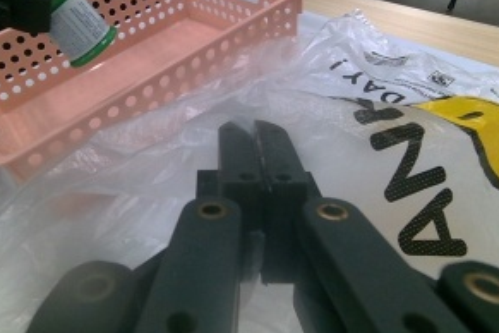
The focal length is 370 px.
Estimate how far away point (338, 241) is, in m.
0.06
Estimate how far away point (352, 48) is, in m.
0.33
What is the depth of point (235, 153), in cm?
9.5
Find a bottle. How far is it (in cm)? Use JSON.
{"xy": [81, 33], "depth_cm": 22.9}
